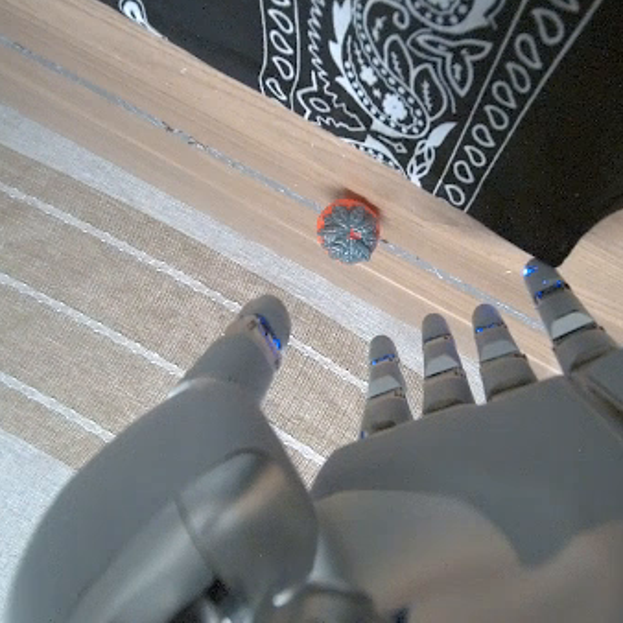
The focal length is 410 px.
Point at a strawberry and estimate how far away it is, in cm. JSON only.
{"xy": [349, 229], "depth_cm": 26.6}
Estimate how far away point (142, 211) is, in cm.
58.7
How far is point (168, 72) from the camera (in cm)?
25.3
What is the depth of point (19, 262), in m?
0.57
